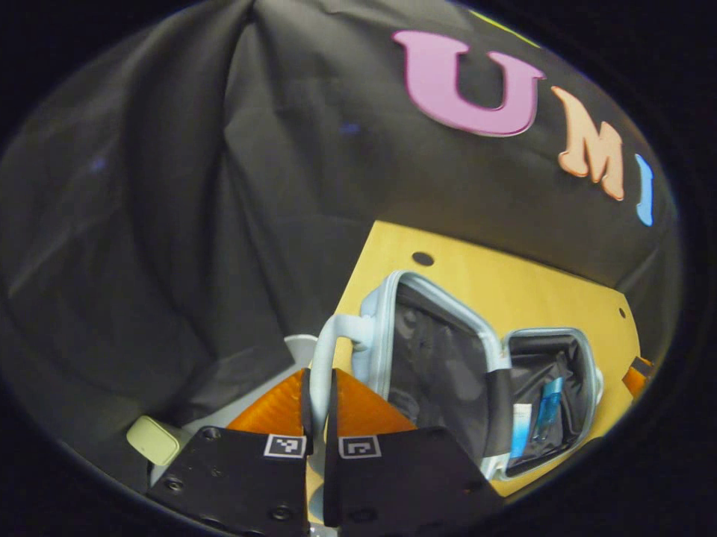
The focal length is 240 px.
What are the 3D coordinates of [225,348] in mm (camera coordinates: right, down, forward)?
(-411, 291, 630)

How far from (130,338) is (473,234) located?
89.8 centimetres

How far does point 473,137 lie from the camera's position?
15.88 inches

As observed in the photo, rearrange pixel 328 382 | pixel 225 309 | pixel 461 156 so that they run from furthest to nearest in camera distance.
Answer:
pixel 225 309
pixel 461 156
pixel 328 382

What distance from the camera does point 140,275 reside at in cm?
33.6

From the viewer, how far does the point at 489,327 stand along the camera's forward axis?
311 millimetres

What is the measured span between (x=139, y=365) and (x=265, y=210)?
582 mm

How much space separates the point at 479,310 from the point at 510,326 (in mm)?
82

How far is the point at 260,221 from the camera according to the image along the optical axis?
1.977 feet

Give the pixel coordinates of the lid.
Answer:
(436, 359)

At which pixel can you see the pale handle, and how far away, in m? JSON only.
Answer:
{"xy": [325, 359], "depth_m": 0.132}

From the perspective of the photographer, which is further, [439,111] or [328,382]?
[439,111]

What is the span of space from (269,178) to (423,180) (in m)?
0.381

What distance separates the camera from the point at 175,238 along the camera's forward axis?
40.5 cm

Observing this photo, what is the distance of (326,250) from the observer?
27.76 inches

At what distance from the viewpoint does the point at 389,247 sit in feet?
1.858

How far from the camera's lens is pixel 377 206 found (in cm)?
59.8

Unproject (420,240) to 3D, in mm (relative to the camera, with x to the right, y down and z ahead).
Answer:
(161, -82, 604)

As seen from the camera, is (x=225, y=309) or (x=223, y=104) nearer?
(x=223, y=104)
